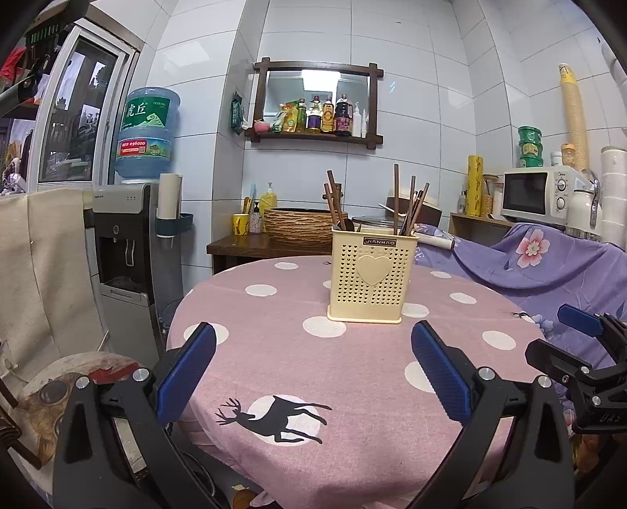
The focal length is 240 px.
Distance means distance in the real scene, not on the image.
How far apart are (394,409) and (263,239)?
999 mm

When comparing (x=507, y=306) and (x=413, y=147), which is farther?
(x=413, y=147)

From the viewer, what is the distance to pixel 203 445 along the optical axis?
0.188 metres

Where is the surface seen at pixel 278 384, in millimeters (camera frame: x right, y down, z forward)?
(-39, 148, 245)

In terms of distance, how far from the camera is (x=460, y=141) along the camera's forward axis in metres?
1.243

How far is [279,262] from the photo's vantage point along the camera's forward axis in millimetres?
754

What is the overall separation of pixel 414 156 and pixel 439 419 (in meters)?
1.415

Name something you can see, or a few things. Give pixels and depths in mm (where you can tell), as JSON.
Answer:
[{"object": "caddy", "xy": [370, 277], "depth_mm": 383}, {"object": "table", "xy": [282, 352], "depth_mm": 310}, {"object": "basket", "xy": [301, 226], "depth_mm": 948}, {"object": "microwave", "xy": [533, 194]}, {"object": "water cooler", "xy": [128, 242]}]

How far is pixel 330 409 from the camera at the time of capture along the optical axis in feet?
0.700

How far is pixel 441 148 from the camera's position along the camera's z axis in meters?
1.262

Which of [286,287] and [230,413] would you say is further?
[286,287]

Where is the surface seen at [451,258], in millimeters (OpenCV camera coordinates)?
(553, 15, 862)

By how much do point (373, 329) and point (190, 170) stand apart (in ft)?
3.192

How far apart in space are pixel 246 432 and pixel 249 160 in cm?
136.5

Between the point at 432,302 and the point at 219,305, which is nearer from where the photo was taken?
the point at 219,305

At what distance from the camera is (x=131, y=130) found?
0.643 m

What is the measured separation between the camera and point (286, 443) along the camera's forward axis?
166 mm

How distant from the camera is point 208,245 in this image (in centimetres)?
93.1
